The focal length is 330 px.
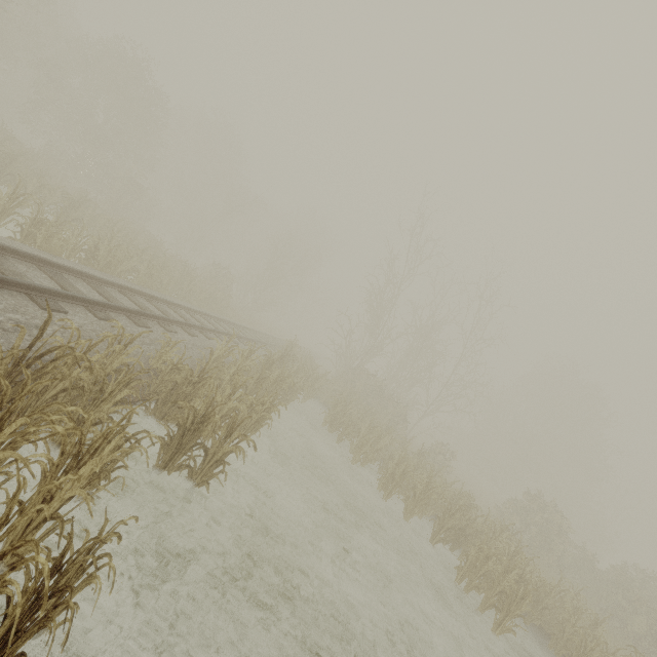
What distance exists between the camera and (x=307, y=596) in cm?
536

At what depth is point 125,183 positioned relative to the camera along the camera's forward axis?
82.1 ft

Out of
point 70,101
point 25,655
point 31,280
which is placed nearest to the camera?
point 25,655

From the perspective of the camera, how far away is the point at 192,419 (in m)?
5.23

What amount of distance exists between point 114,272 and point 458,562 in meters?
15.8

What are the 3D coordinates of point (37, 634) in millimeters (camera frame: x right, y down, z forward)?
(-2426, 2554, 2738)

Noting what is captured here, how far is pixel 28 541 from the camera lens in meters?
2.04

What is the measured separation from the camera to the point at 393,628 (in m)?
6.00

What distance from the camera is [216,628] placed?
13.0ft

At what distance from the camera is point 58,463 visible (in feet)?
9.07

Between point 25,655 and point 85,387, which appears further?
point 85,387

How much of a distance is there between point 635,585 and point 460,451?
26.4 meters

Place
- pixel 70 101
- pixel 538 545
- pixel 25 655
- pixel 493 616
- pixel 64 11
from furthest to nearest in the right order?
1. pixel 64 11
2. pixel 70 101
3. pixel 538 545
4. pixel 493 616
5. pixel 25 655

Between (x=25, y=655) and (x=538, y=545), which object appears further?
(x=538, y=545)

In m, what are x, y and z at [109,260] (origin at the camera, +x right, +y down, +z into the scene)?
(-7.70, -2.40, 11.54)

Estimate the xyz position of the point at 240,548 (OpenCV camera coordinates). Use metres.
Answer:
(-1.43, 3.59, 5.35)

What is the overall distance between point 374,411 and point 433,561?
862 centimetres

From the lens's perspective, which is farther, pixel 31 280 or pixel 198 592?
pixel 31 280

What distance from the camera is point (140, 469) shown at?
215 inches

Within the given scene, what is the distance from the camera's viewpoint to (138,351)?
7191mm

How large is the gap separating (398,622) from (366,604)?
77 centimetres

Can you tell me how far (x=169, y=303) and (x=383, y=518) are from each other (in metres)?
10.3
